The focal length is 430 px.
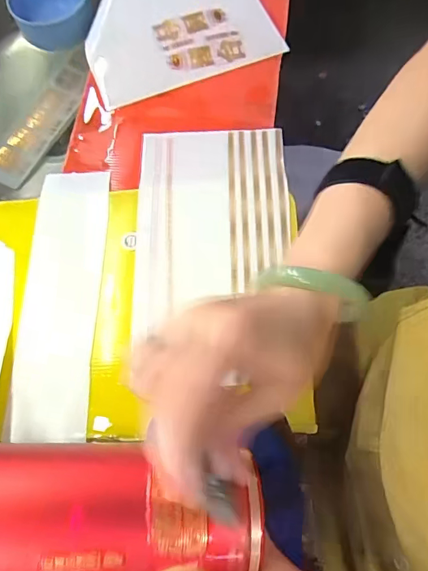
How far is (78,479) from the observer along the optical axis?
223 mm

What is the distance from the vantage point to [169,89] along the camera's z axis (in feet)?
1.676

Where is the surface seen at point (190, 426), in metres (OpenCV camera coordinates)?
(-0.011, 0.065, 0.190)

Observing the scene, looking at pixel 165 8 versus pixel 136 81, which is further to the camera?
pixel 165 8

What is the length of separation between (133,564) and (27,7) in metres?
0.749

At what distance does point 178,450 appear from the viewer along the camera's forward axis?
187mm

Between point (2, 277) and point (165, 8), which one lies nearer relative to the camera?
point (2, 277)

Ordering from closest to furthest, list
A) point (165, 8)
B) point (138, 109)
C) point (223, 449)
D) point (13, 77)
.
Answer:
point (223, 449)
point (138, 109)
point (165, 8)
point (13, 77)

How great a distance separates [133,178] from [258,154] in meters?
0.132

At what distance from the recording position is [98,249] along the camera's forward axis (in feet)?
1.421

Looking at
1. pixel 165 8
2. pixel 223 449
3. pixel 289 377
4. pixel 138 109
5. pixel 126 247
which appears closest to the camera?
pixel 223 449

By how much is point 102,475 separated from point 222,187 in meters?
0.386

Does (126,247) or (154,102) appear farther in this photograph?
(154,102)

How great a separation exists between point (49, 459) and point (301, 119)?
142.8cm

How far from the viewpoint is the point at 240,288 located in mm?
395

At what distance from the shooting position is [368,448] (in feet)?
1.083

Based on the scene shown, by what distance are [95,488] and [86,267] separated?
0.256 meters

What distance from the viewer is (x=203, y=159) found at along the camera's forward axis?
1.658 feet

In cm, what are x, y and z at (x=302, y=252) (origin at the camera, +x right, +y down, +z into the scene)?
(5.8, -2.0, 28.7)

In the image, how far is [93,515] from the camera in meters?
0.207

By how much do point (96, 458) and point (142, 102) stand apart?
0.395 meters

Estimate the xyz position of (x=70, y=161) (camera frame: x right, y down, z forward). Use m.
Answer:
(-0.154, -0.130, 0.476)

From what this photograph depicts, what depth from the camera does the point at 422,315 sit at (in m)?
0.235
